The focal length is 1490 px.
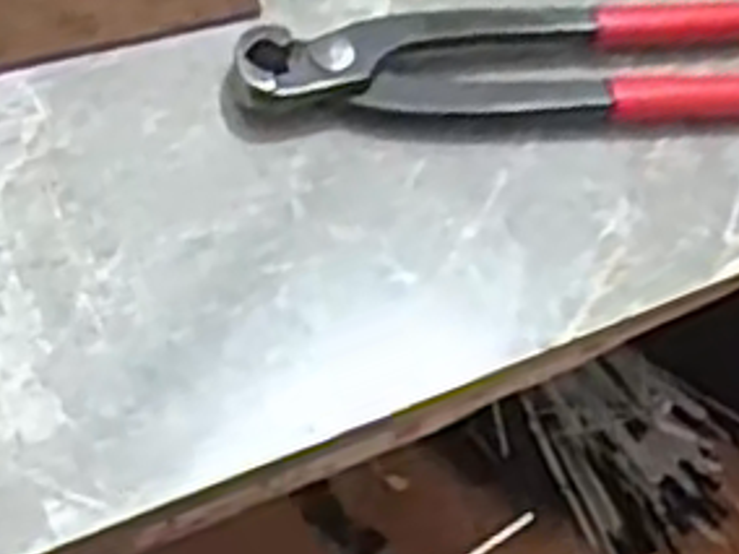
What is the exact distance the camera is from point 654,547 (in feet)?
4.013

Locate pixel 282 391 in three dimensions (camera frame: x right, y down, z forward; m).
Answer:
(-0.022, 0.028, 0.367)

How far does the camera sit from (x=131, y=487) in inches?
13.72

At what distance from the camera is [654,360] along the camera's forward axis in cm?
121.0

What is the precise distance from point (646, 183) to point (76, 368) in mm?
164

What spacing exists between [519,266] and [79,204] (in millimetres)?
116

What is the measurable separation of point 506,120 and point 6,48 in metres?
0.140

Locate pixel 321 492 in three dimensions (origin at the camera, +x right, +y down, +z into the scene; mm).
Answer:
(-40, 168, 1185)

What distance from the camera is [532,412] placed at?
124.5cm

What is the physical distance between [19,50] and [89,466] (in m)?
0.123

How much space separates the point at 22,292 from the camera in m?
0.369

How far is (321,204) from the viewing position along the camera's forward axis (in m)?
0.396

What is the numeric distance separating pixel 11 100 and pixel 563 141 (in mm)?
152

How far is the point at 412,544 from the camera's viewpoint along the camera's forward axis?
118.6 cm

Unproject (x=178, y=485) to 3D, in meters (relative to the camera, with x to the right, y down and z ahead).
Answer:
(-0.045, 0.049, 0.352)

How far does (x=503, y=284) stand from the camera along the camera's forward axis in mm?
391

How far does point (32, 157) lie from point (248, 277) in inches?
2.64

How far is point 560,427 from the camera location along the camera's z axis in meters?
1.241
